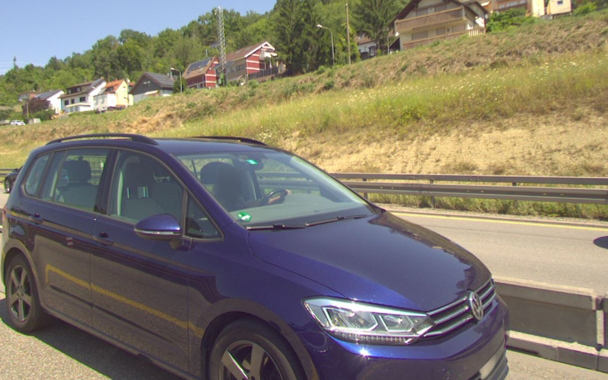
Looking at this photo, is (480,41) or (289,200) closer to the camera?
(289,200)

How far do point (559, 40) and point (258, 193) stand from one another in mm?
35409

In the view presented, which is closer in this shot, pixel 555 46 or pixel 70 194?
pixel 70 194

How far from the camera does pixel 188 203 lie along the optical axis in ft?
15.7

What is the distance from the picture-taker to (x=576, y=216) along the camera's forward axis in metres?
11.2

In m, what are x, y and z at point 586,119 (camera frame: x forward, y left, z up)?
(16.43, -9.00, 2.22)

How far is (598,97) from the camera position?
668 inches

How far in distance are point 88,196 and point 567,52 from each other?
34.4 metres

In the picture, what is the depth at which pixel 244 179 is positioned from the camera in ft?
15.0

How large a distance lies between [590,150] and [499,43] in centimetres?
2480

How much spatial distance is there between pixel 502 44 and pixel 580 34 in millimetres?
5195

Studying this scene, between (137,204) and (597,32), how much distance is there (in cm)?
3523

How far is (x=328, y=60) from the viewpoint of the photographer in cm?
6483

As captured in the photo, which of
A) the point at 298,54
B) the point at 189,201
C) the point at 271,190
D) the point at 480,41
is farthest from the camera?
the point at 298,54

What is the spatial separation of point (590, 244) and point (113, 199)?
7169mm

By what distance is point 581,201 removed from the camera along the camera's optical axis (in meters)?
10.8

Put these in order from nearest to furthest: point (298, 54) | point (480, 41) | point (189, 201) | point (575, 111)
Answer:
point (189, 201) → point (575, 111) → point (480, 41) → point (298, 54)

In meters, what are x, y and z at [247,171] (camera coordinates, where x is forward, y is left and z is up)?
(4.57, 0.53, 0.18)

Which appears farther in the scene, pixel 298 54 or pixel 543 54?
pixel 298 54

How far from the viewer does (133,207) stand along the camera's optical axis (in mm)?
5624

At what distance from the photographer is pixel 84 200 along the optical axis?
449 centimetres

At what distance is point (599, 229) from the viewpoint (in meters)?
9.70

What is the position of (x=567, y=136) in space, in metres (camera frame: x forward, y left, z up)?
(16.14, -8.22, 1.67)
